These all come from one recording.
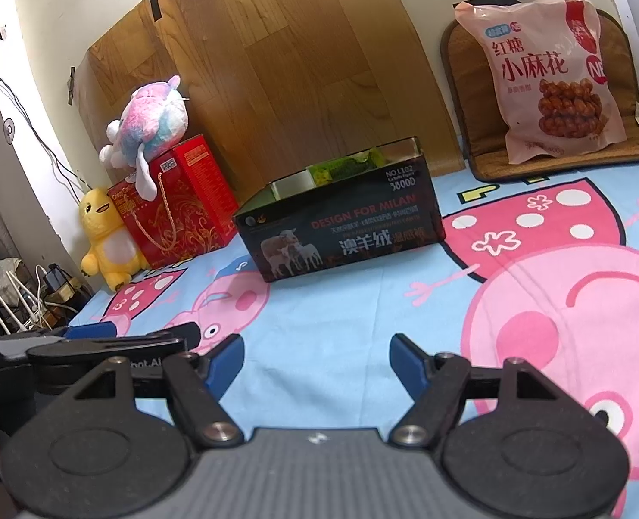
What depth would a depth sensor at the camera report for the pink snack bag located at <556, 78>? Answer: 0.277 m
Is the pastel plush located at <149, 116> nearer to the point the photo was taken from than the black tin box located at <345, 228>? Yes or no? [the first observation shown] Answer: no
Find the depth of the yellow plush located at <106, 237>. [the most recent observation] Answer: 0.565 m
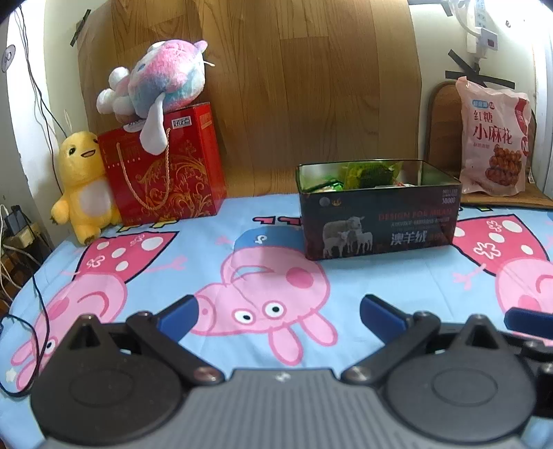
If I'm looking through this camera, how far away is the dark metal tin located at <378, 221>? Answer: 0.278 m
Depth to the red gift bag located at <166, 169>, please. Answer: 0.394 m
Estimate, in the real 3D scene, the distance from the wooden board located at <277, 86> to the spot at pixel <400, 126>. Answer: 0.260 m
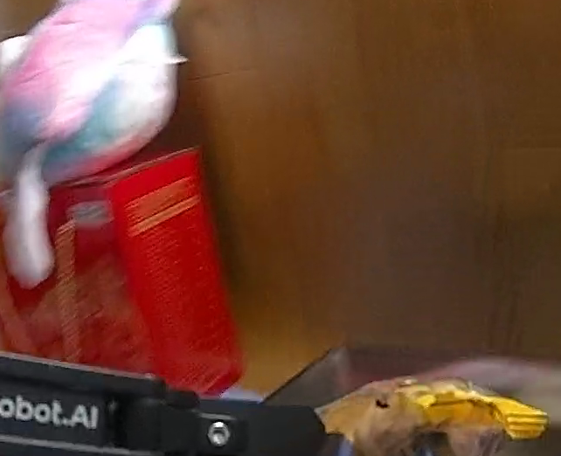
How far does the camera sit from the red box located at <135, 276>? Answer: 0.458 m
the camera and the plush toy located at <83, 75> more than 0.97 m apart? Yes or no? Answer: no
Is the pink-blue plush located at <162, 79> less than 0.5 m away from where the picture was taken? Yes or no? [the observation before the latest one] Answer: yes
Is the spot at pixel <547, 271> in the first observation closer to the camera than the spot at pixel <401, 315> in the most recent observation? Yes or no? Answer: yes
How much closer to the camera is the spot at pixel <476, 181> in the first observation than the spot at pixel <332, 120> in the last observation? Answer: 0.067 m
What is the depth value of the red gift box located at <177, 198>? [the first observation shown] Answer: 0.522 m
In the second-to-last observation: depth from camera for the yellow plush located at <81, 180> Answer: 0.368 m
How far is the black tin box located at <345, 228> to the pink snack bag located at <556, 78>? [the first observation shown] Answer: 0.347 m
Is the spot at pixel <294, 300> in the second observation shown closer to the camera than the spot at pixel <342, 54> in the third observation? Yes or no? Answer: yes
